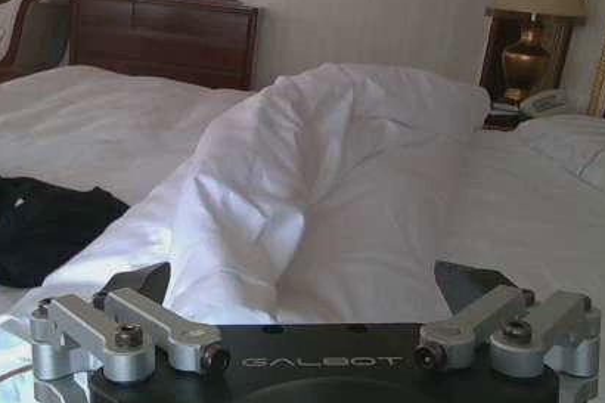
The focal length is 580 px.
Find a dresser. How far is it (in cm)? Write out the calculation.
Pixel: (183, 37)
Endpoints: (71, 26), (255, 47)
Size in pixels = sqrt((255 - 71)**2 + (47 - 26)**2) = 185 px
True size ~ 112.0 cm
Distance = focal length * true size / size in pixels = 580 * 112.0 / 185 = 351.1 cm
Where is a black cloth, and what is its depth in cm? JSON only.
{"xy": [9, 229], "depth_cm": 73.9}
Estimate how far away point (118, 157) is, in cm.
115.7
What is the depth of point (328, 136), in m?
0.834
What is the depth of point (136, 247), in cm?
53.5
